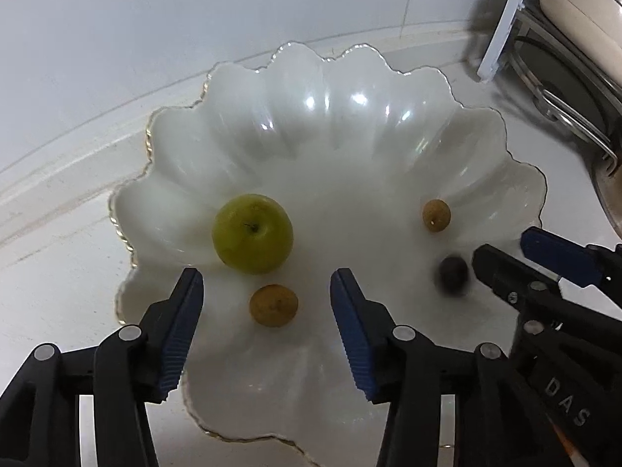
Reading the photo row by row from the bottom, which of the green fruit @ column 251, row 231 or the small tan fruit @ column 274, row 305 would you reach first? The small tan fruit.
If you index the photo as a matrix with rows counted from the top, does the green fruit @ column 251, row 231 sit in an earlier row than the small tan fruit @ column 274, row 305? Yes.
